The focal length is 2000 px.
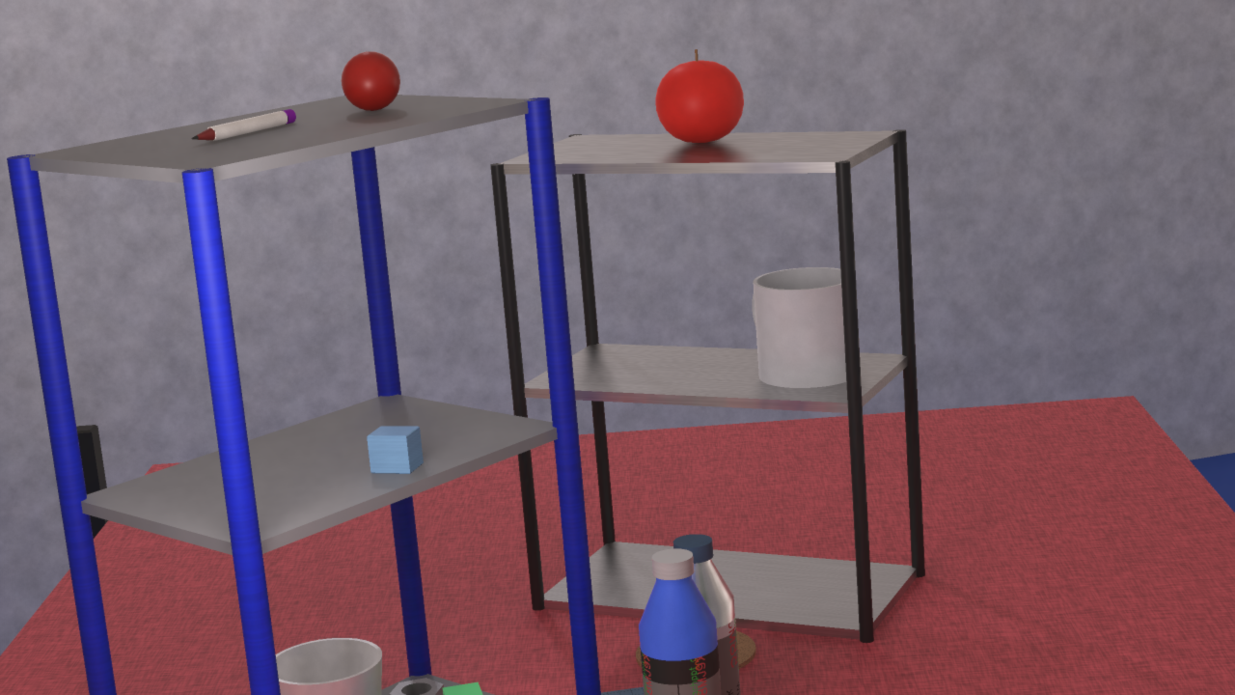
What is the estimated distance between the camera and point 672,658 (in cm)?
144.3

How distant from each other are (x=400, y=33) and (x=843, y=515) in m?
2.369

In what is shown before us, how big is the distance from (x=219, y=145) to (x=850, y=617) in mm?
722

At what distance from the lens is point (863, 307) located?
4556 millimetres

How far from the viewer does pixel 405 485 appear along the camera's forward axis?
4.579ft

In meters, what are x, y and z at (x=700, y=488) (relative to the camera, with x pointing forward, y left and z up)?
(2.148, -0.090, -0.152)

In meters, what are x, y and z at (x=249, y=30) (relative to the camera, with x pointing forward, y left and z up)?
(4.062, 0.747, 0.644)

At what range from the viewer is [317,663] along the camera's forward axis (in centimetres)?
151.9

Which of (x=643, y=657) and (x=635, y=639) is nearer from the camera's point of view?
(x=643, y=657)

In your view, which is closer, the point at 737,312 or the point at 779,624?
the point at 779,624

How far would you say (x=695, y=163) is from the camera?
5.474 ft

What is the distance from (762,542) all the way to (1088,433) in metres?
0.472

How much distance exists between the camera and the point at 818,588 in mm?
1817

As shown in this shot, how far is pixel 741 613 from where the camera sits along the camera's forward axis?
69.81 inches

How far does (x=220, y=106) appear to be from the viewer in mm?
4080

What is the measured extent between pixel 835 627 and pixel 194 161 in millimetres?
736

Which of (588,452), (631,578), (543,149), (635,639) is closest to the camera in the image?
(543,149)
